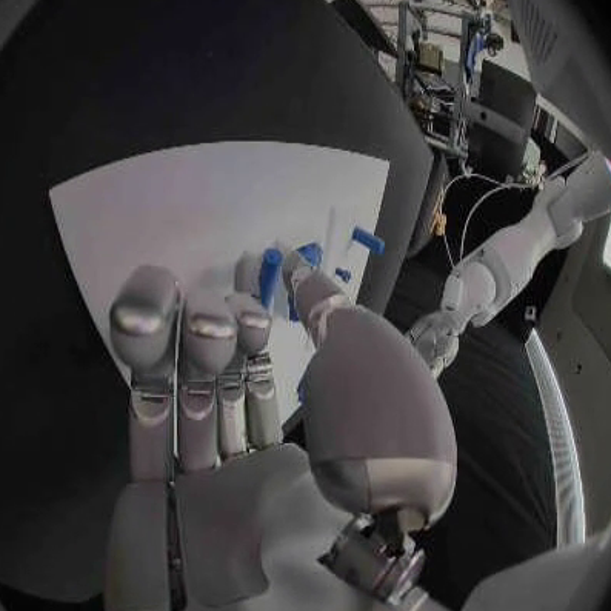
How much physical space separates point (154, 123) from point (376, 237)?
0.860ft

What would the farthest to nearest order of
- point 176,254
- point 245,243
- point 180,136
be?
point 245,243 → point 176,254 → point 180,136

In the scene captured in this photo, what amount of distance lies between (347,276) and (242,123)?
0.204 meters

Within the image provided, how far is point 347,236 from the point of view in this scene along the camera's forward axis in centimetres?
28.5

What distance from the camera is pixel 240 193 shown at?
0.138 m

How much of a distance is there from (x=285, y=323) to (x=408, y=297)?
1.843m

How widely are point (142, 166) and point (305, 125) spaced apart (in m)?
0.136

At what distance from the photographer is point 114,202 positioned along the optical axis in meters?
0.074

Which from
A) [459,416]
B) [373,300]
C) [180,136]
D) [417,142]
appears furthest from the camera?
[459,416]

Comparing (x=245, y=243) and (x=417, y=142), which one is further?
(x=417, y=142)

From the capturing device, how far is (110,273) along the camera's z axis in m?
0.082

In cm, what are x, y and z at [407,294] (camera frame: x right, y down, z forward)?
(96.0, -9.3, 183.1)

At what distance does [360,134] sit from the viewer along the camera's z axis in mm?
225

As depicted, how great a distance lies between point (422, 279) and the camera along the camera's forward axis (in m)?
2.163

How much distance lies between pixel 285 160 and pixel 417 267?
264.4 centimetres

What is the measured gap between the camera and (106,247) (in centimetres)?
7.6

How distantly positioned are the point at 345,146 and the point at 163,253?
0.209 meters

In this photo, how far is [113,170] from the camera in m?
0.068

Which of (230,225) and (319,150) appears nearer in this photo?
(230,225)

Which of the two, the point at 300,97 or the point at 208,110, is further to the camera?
the point at 300,97

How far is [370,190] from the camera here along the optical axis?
29.4 cm

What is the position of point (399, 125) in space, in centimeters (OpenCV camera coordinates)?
(17.0, -25.2, 29.5)

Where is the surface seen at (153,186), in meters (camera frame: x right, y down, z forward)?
(-0.084, -0.056, 0.089)
